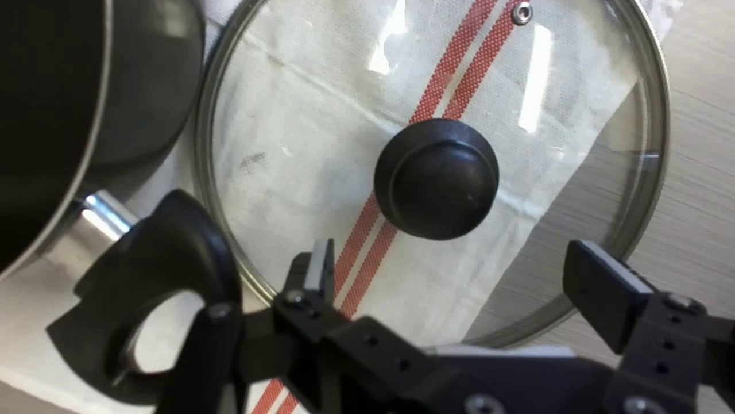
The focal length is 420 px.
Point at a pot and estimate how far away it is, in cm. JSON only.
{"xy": [103, 56], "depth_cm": 12.1}
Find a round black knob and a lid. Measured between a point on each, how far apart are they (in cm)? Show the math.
Round black knob: at (437, 176), depth ≈ 18.2 cm
Lid: at (452, 199), depth ≈ 18.5 cm
Difference in the image plane ≈ 1.2 cm
Depth difference = 18.5 - 18.2 = 0.3 cm
Distance = √(difference in the image plane² + depth difference²) = √(1.2² + 0.3²) = 1.2 cm
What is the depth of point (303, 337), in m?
0.102
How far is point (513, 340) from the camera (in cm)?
27.5
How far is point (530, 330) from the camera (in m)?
0.274
